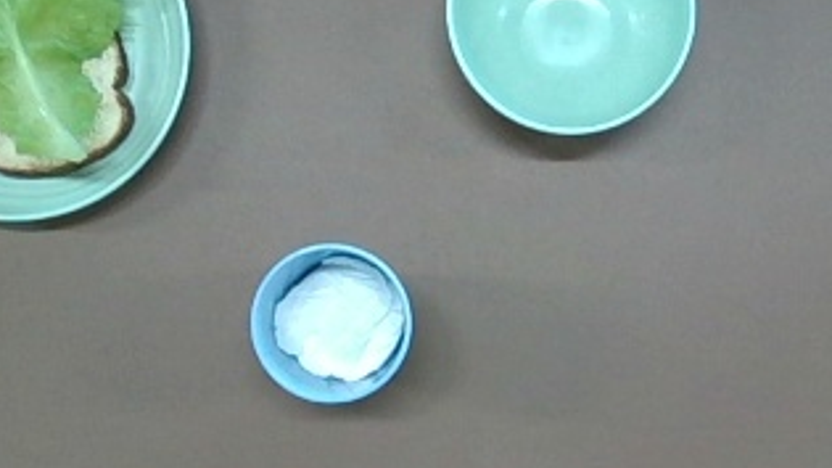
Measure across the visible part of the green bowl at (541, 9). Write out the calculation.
Real span ≈ 13.6 cm
Edges: (447, 9), (695, 9)
Apparent span = 695 - 447 = 248 px
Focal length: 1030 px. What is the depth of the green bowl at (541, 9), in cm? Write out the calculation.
Distance = focal length * real span / apparent span = 1030 * 13.6 / 248 = 56.5 cm
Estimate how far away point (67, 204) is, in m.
0.580
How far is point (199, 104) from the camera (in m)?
0.602
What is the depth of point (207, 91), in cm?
60.2
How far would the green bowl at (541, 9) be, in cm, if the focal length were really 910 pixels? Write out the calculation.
Distance = focal length * real span / apparent span = 910 * 13.6 / 248 = 49.9 cm
